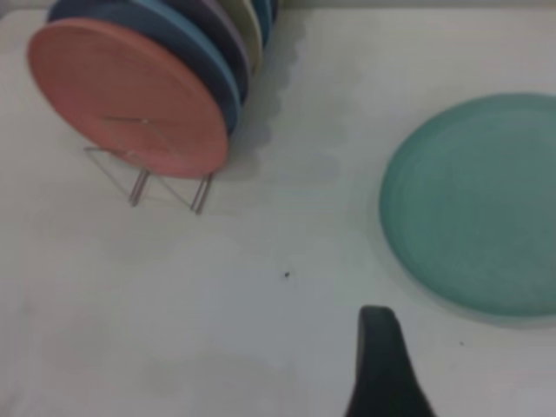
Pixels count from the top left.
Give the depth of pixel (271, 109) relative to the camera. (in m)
That's 0.573 m.
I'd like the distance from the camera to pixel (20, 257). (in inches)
Looks like 23.0 in.
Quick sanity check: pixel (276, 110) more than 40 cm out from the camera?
yes
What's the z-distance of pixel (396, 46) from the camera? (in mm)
That's 556 mm.
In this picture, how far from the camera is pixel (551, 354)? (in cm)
36.6 cm, roughly.
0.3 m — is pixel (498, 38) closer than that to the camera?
no
